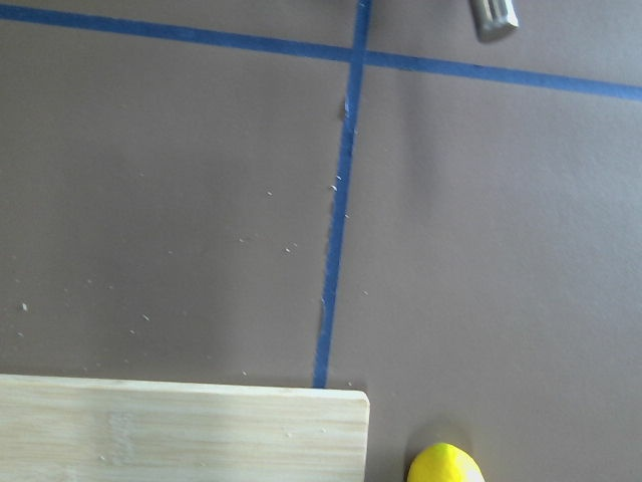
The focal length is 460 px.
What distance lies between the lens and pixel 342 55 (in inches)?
12.99

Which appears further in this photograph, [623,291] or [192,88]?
[623,291]

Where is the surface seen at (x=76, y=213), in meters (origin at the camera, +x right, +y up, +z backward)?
(-0.172, 0.018, -0.325)

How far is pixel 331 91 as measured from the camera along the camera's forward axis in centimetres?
33.1

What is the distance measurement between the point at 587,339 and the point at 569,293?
0.04 m

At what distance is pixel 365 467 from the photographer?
0.34 m

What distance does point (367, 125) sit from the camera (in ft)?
1.09

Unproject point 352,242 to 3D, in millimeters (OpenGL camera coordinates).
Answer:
(23, -2, -337)

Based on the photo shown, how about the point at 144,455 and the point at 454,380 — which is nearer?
the point at 144,455

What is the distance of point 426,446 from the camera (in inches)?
13.68

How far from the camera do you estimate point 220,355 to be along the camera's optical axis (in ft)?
1.10

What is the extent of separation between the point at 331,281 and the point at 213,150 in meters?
0.13

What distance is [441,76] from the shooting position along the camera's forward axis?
335 millimetres

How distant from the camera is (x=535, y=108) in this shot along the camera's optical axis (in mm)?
341

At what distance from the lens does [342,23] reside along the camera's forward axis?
328mm

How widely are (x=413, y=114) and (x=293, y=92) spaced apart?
88 mm

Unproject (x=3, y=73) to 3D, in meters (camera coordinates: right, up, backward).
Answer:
(-0.219, 0.114, -0.317)

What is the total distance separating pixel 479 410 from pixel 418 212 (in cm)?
15.7

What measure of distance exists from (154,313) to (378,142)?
0.665 ft

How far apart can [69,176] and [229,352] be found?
16.8 centimetres
